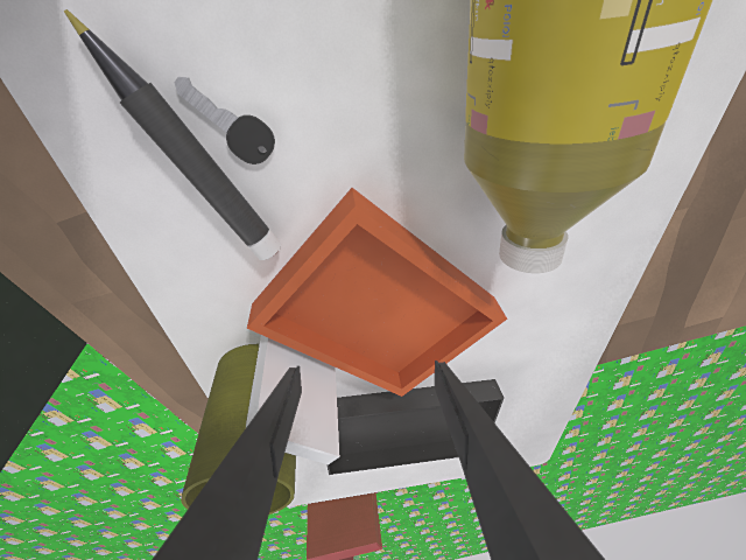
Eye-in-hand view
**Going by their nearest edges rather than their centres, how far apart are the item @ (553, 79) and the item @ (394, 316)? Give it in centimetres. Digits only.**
2.9

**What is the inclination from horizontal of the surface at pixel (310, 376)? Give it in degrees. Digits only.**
90

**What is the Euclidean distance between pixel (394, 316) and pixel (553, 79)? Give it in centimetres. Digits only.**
16.1

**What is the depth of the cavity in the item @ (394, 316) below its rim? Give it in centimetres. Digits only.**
1.5

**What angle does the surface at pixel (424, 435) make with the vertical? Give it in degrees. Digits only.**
90

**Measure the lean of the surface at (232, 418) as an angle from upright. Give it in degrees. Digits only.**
0

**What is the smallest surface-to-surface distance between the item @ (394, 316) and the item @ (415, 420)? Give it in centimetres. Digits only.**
2.4

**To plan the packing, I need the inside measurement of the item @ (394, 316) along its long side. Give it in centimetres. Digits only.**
11.6

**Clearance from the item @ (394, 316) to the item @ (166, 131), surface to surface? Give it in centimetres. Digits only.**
1.1

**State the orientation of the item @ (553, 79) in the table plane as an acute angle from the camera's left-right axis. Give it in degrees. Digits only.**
83

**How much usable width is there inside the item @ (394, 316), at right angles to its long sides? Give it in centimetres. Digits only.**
8.5

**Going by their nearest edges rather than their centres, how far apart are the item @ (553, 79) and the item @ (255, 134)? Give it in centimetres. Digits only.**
8.5

